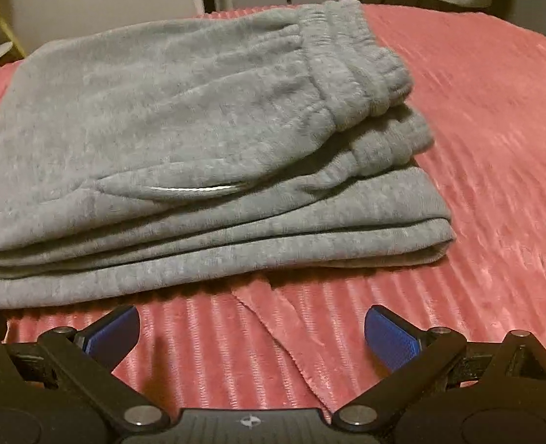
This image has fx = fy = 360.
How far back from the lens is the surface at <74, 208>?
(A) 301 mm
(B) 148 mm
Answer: B
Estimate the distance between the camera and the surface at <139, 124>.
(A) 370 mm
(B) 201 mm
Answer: B
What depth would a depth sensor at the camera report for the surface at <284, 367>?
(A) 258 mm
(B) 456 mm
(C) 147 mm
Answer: C
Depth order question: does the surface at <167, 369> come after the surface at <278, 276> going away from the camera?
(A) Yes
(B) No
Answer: B
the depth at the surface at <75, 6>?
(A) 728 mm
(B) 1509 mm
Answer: B
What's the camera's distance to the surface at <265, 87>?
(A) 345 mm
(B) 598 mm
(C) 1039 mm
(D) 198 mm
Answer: D
